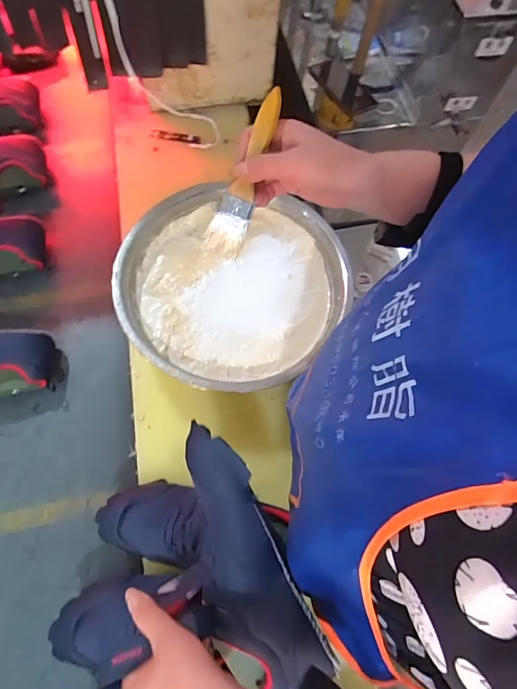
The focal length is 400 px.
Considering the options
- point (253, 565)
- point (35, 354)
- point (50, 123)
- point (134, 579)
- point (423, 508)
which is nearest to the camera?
point (423, 508)

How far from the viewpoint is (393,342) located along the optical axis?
0.859 ft

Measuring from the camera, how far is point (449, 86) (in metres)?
0.89

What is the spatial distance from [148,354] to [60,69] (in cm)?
87.6

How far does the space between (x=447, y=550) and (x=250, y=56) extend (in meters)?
0.91

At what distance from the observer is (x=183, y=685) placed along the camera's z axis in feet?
1.00

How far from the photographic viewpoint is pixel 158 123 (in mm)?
837

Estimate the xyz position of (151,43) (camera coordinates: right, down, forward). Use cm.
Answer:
(-19.7, -55.1, 73.7)

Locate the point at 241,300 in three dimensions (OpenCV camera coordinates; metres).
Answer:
(-0.028, -0.068, 0.623)

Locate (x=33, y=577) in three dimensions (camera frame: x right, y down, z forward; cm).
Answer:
(-31.4, 32.3, 55.2)

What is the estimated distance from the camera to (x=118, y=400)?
0.65 meters

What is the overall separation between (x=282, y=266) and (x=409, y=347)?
16.79 inches

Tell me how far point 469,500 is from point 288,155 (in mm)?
313

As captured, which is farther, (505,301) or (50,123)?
(50,123)

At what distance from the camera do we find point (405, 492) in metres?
0.21

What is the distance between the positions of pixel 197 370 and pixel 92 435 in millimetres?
207

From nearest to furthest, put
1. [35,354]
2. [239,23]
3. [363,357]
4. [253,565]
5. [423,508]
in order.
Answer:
1. [423,508]
2. [363,357]
3. [253,565]
4. [35,354]
5. [239,23]

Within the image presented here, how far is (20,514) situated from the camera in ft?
1.89

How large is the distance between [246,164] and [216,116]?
0.60 m

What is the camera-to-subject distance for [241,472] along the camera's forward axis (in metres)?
0.39

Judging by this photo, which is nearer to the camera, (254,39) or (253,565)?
(253,565)

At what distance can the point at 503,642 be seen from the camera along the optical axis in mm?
155

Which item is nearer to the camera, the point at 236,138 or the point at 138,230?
the point at 138,230
